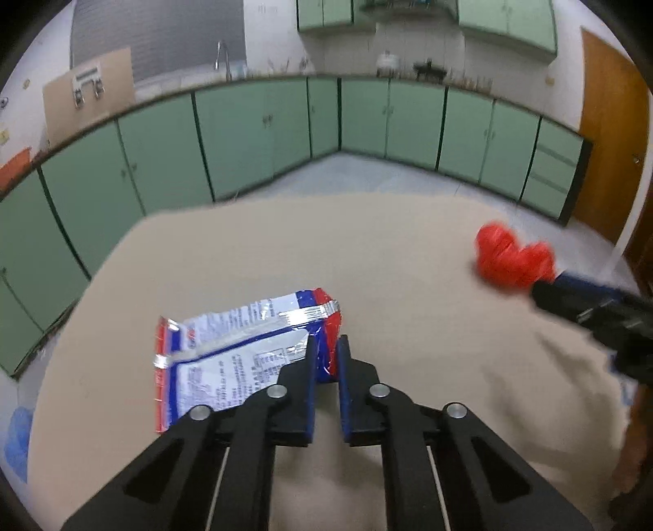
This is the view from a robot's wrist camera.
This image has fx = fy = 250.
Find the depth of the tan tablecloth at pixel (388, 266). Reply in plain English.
Roughly 0.209 metres.
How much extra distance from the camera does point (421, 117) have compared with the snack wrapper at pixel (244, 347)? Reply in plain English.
1.378 metres farther.
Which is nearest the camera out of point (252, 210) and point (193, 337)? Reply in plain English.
Point (193, 337).
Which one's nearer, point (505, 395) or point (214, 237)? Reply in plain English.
Point (505, 395) is in front.
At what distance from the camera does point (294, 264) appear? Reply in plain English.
Roughly 0.214 metres from the viewpoint.
